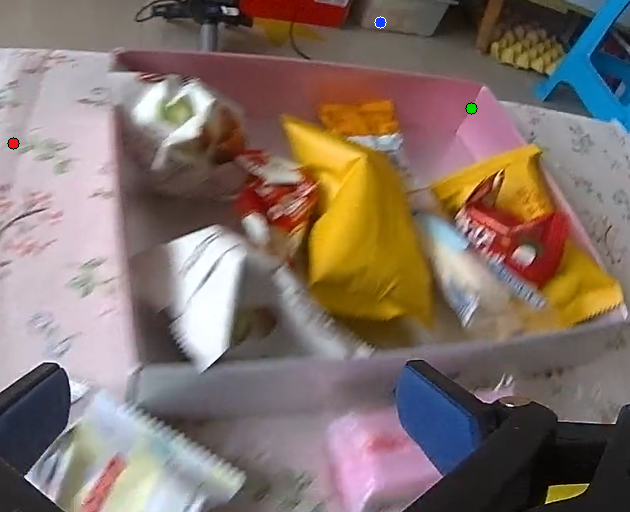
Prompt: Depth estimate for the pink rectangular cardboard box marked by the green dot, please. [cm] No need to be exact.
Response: 40

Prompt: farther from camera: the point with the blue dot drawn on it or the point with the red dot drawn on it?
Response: point with the blue dot drawn on it

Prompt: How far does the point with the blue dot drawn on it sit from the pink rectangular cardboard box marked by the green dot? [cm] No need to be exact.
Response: 87

